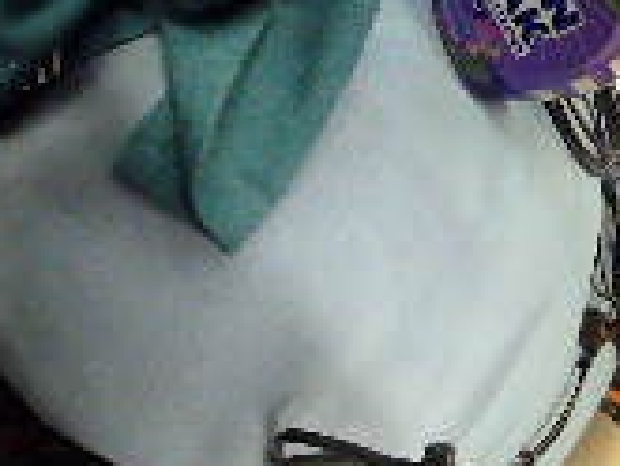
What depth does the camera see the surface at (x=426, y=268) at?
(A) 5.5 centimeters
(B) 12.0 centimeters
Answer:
B
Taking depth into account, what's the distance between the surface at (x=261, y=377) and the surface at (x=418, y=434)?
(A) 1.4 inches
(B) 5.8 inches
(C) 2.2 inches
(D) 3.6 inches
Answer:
D
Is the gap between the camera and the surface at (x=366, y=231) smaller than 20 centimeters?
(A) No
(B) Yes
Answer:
B
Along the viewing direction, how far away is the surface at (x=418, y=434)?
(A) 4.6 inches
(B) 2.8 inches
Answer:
A
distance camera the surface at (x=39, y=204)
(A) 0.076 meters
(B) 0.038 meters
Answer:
A
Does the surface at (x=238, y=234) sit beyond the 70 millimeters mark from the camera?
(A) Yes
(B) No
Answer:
A
